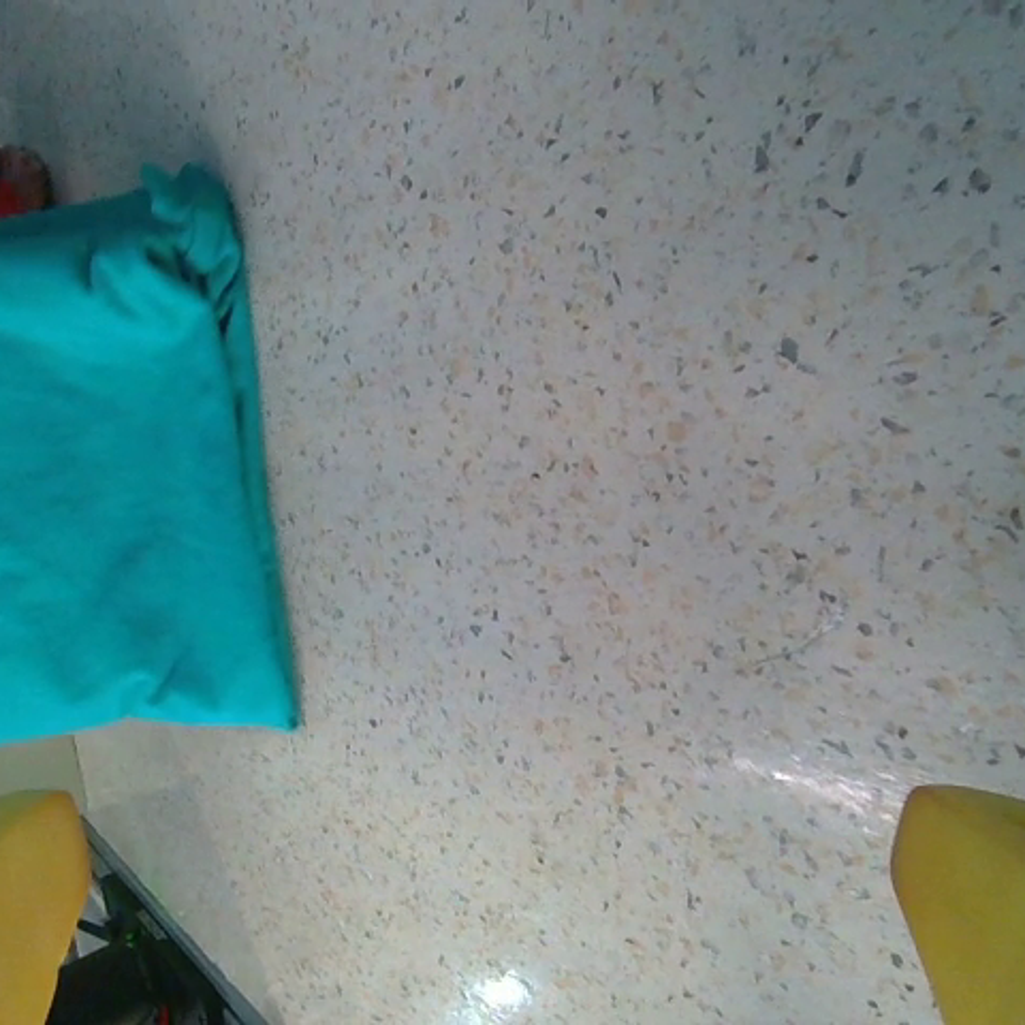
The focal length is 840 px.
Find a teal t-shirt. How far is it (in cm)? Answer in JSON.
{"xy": [3, 513], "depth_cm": 28.3}
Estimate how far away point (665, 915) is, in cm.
18.3
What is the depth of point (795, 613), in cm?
14.5
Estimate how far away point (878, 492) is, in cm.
13.0
